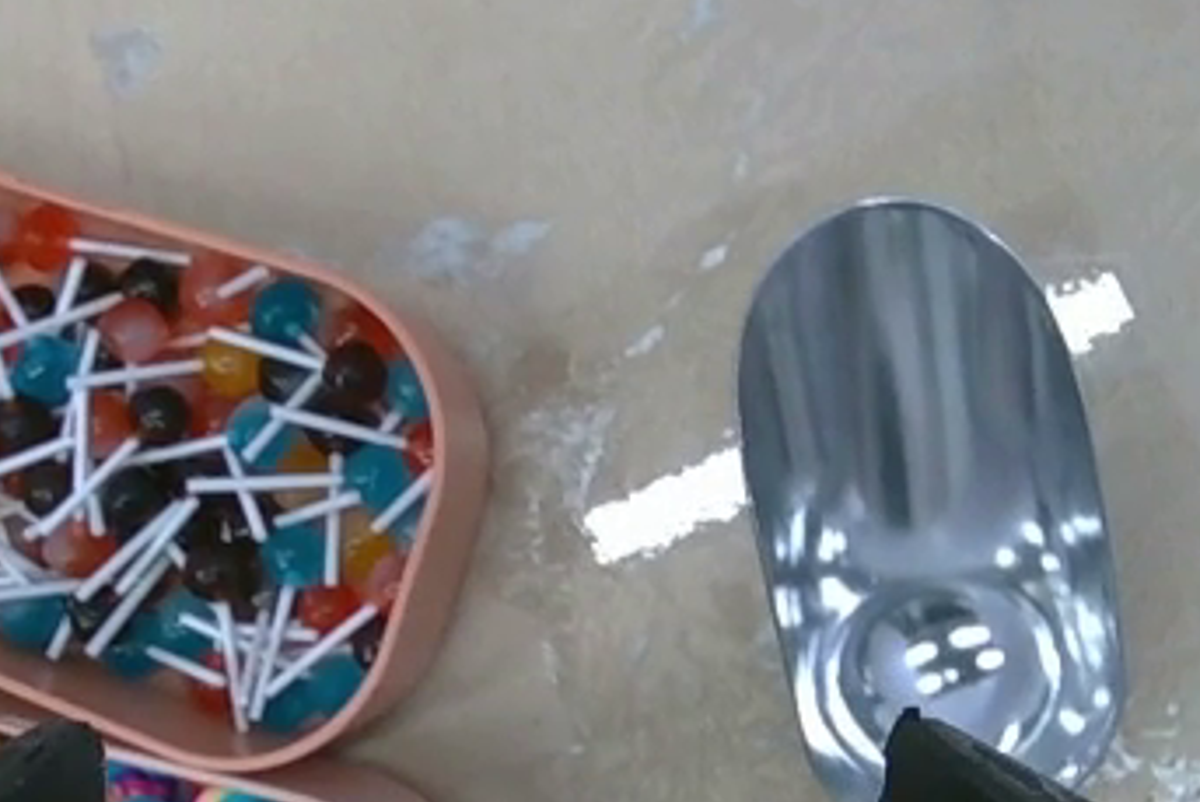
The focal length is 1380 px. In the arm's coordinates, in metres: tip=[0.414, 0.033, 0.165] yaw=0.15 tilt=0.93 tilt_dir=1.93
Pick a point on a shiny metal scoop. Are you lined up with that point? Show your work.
Shiny metal scoop: pixel (918, 450)
Going straight down, the gripper lands at: (689, 679)
Offset right in the picture ≈ 0.047 m
Offset up in the picture ≈ 0.040 m
Picture right, in the arm's axes = (cos(yaw), sin(yaw)) = (cos(0.15), sin(0.15)) = (0.989, 0.149)
Picture up, in the arm's axes = (-sin(yaw), cos(yaw)) = (-0.149, 0.989)
Move = offset right · picture right + offset up · picture up = 0.047 · (0.989, 0.149) + 0.040 · (-0.149, 0.989) = (0.041, 0.047) m
Target = tip + move = (0.414, 0.033) + (0.041, 0.047) = (0.455, 0.080) m
Length of the move = √(0.041² + 0.047²) = 0.062 m
Lined up (within 0.02 m)? 0.062 ≥ 0.02, so no
